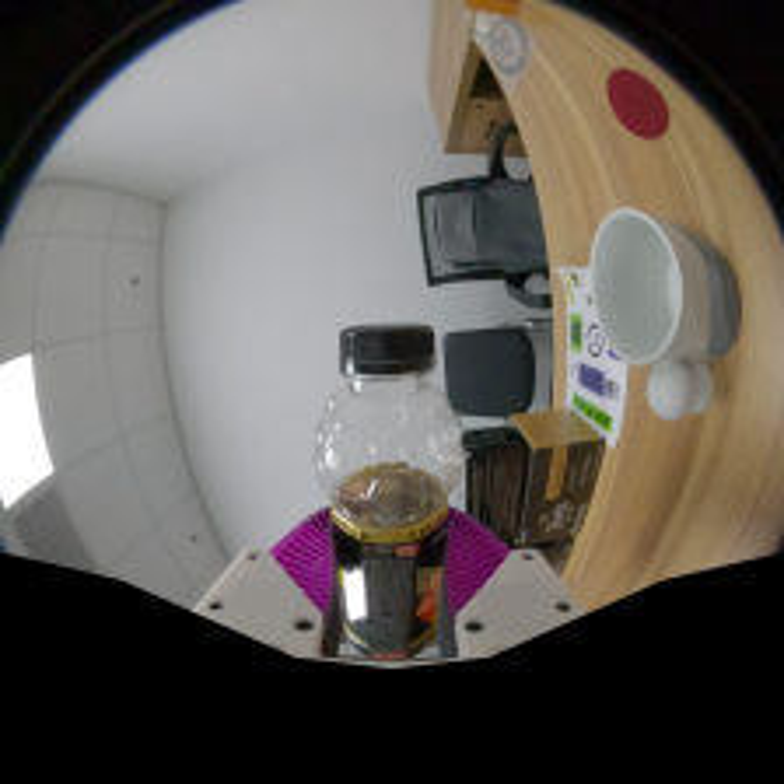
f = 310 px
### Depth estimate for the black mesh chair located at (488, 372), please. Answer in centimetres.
125.6

